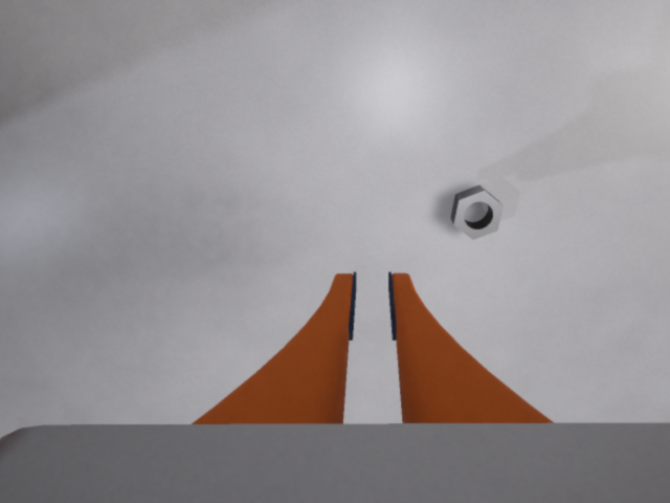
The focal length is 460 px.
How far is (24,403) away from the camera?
0.723ft

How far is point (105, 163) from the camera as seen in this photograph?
6.83 inches

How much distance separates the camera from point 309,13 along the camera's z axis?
0.486ft

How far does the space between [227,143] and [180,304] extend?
0.070m

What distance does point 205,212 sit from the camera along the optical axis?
177mm

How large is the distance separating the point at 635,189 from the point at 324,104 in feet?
0.382

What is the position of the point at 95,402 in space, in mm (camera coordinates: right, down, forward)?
(-107, 68, 217)

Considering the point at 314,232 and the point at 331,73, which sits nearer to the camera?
the point at 331,73

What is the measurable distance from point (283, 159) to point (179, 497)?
5.52 inches

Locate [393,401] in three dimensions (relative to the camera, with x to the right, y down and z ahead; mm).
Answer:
(26, 67, 204)

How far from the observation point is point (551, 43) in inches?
5.69

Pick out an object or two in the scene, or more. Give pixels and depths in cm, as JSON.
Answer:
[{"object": "nut", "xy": [483, 223], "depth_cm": 16.5}]

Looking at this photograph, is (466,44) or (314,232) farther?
(314,232)

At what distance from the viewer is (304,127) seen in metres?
0.162

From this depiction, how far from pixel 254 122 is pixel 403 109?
0.052 m

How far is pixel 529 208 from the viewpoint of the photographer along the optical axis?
0.543 ft

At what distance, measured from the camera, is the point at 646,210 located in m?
0.162
